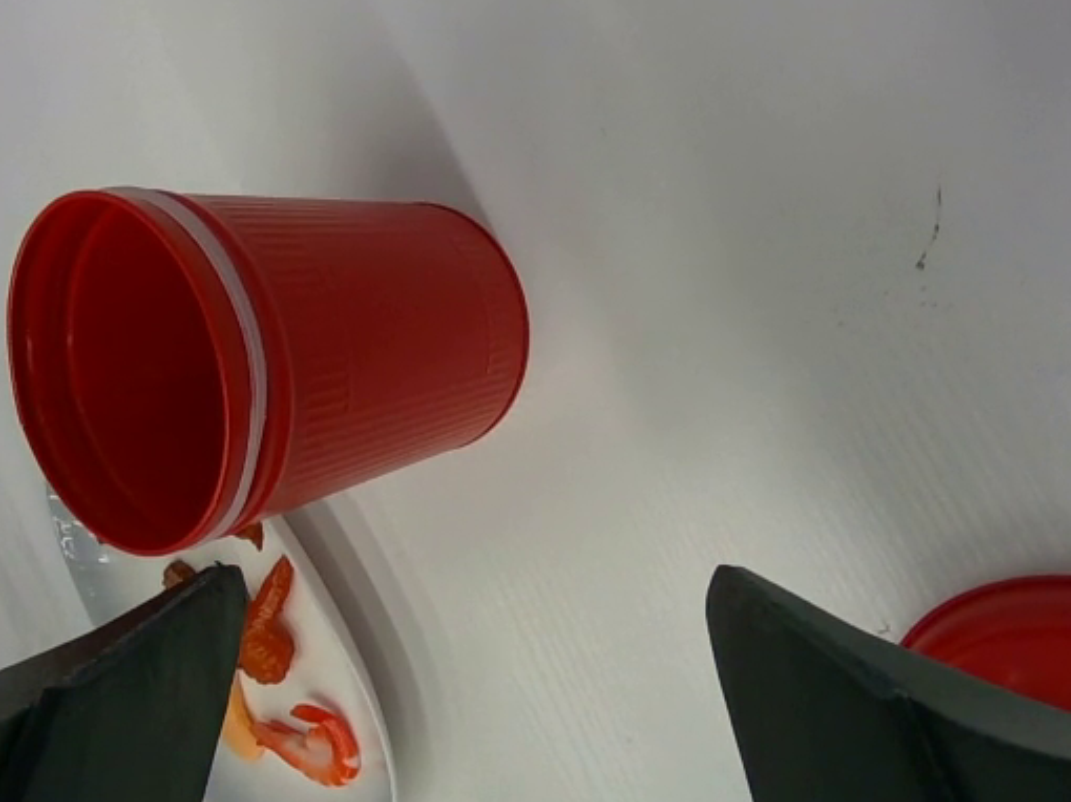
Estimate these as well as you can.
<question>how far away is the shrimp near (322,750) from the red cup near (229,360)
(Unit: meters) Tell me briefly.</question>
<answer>Somewhere around 0.294 m.</answer>
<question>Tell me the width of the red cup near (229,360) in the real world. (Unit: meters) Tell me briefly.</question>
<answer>About 0.091 m across.</answer>
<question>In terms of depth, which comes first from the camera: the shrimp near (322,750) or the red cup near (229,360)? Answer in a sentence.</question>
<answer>The red cup is in front.</answer>
